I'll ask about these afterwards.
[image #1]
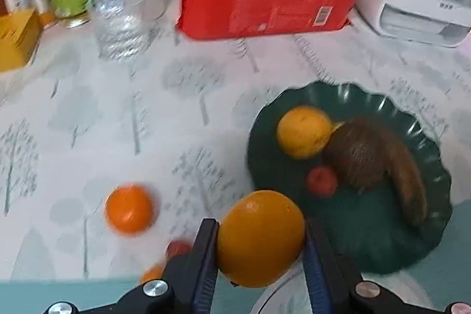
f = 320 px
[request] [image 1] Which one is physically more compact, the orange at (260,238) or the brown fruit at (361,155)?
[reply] The orange.
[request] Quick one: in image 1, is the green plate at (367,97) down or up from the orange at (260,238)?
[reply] Up.
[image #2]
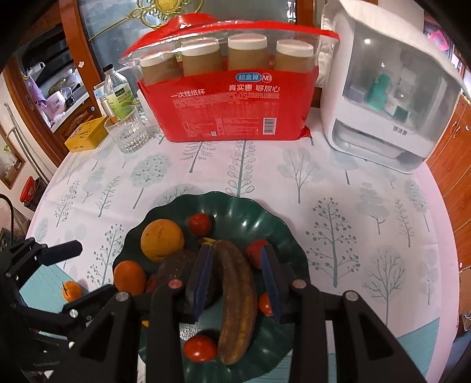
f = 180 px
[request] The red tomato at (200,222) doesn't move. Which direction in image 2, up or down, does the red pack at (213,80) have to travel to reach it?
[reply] Down.
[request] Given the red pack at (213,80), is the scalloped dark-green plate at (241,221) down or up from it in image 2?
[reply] Down.
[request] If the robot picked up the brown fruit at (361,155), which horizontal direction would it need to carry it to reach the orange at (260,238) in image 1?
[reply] Left.
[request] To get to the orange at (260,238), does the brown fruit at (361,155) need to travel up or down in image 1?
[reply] Down.
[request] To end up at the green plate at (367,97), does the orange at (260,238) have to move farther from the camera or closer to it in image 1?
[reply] Farther.
